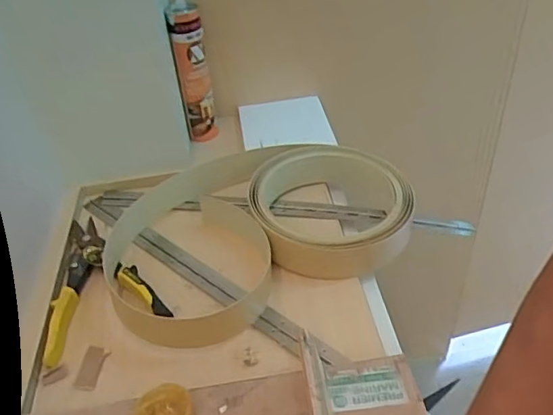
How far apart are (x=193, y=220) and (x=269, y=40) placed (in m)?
0.299

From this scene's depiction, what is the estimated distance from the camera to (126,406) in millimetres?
506

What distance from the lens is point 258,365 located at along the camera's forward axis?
561 mm

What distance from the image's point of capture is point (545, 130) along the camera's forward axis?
1.196 metres

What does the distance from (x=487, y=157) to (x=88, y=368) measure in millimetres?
950

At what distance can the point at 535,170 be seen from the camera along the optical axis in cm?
128.2

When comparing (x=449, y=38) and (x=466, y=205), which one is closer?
(x=449, y=38)

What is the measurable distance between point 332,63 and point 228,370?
554 mm

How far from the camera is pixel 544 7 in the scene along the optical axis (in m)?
0.897

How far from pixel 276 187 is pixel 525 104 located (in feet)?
2.190

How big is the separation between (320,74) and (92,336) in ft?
1.894

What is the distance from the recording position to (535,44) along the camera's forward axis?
0.974 meters

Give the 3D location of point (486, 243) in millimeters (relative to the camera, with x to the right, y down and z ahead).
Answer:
(559, 96, 1421)

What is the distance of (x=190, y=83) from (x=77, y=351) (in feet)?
1.424

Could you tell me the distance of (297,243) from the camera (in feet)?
2.058

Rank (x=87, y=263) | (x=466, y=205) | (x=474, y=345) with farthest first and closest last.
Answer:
(x=474, y=345)
(x=466, y=205)
(x=87, y=263)

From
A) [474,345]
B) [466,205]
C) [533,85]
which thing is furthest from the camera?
[474,345]

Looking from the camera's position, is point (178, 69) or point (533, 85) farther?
point (533, 85)

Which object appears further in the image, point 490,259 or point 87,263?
point 490,259

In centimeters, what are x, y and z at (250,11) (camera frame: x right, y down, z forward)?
(-3.6, -26.8, 73.2)

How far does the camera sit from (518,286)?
1.486m

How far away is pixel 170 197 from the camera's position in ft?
2.557

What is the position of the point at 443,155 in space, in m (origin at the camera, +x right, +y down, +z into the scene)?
(0.367, -0.114, 1.174)
